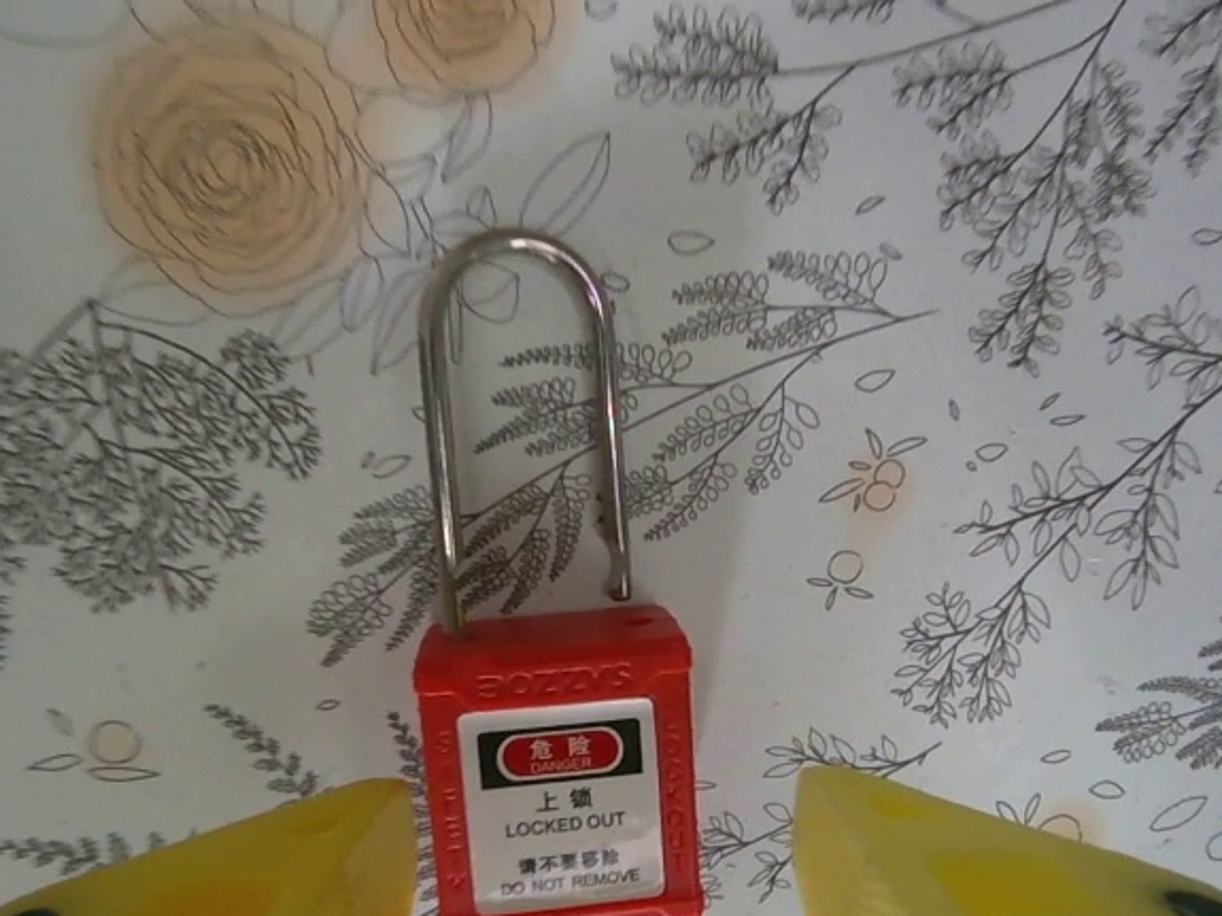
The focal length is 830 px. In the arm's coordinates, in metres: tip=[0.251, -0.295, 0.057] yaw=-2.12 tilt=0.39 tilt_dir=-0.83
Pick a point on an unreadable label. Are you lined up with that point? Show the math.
Unreadable label: pixel (562, 781)
Spot straight below the gripper: (586, 745)
Error right in the picture ≈ -0.003 m
Error up in the picture ≈ -0.005 m
Picture right, in the arm's axes = (cos(yaw), sin(yaw)) = (cos(-2.12), sin(-2.12)) = (-0.522, -0.853)
Picture up, in the arm's axes = (-sin(yaw), cos(yaw)) = (0.853, -0.522)
Move = error right · picture right + error up · picture up = -0.003 · (-0.522, -0.853) + (-0.005) · (0.853, -0.522) = (-0.003, 0.005) m
Target = tip + move = (0.251, -0.295) + (-0.003, 0.005) = (0.248, -0.290) m
Length of the move = √((-0.003)² + 0.005²) = 0.006 m
Lined up (within 0.02 m)? 0.006 < 0.02, so yes
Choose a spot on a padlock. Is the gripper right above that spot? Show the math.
Padlock: pixel (555, 717)
Spot straight below the gripper: (586, 745)
Error right in the picture ≈ -0.004 m
Error up in the picture ≈ 0.005 m
Picture right, in the arm's axes = (cos(yaw), sin(yaw)) = (cos(-2.12), sin(-2.12)) = (-0.522, -0.853)
Picture up, in the arm's axes = (-sin(yaw), cos(yaw)) = (0.853, -0.522)
Move = error right · picture right + error up · picture up = -0.004 · (-0.522, -0.853) + 0.005 · (0.853, -0.522) = (0.006, 0.001) m
Target = tip + move = (0.251, -0.295) + (0.006, 0.001) = (0.257, -0.294) m
Length of the move = √(0.006² + 0.001²) = 0.006 m
Lined up (within 0.02 m)? 0.006 < 0.02, so yes
